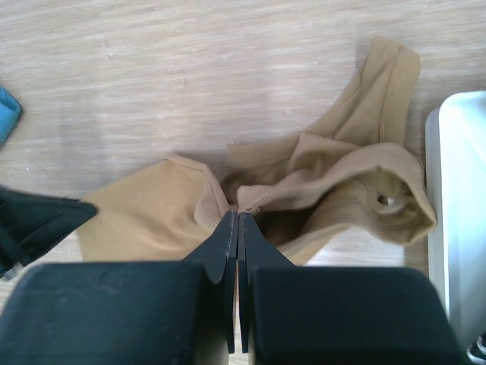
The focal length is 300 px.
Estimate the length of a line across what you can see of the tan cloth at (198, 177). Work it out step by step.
True size ≈ 37.5 cm
Edge pixels: (86, 199), (403, 138)
Size in the image = √((403 - 86)² + (199 - 138)²) = 323 px
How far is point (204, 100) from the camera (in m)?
0.346
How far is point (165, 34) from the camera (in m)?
0.355
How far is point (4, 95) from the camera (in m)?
0.416
